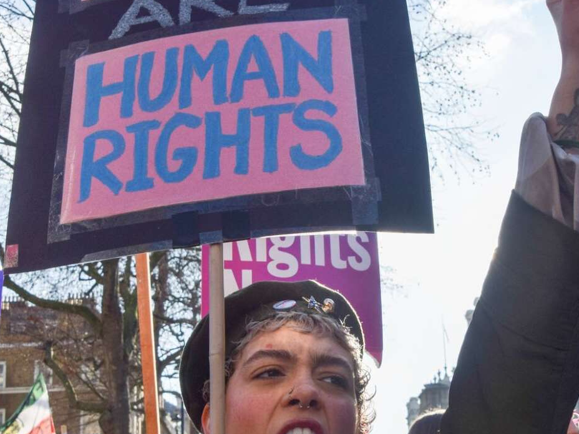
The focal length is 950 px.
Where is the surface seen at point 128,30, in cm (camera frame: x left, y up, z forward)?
(44, 51, 258)

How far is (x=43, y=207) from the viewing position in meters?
2.43

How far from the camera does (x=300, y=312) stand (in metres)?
1.94

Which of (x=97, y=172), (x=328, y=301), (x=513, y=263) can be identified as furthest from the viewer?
(x=97, y=172)

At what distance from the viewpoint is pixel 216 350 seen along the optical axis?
6.29 ft

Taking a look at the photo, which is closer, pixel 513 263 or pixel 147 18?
pixel 513 263

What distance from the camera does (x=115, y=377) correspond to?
43.6 feet

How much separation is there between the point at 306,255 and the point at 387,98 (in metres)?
3.41

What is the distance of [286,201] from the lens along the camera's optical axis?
2.23m

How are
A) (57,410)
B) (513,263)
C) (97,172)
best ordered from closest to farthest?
1. (513,263)
2. (97,172)
3. (57,410)

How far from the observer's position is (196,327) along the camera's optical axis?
81.4 inches

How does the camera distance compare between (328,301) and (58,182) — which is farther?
(58,182)

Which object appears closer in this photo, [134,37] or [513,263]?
[513,263]

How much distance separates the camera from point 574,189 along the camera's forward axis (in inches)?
57.9

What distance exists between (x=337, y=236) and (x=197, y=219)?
348 centimetres

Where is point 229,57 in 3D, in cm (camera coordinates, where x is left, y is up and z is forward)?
(15, 41, 243)

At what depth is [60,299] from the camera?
1470cm

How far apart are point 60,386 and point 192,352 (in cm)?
3616

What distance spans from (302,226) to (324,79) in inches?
16.1

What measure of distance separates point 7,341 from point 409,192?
104ft

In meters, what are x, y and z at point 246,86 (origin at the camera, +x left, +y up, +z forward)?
(0.11, 0.33, 2.39)

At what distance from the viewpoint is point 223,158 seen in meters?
2.31

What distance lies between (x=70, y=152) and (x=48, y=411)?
11.5 meters
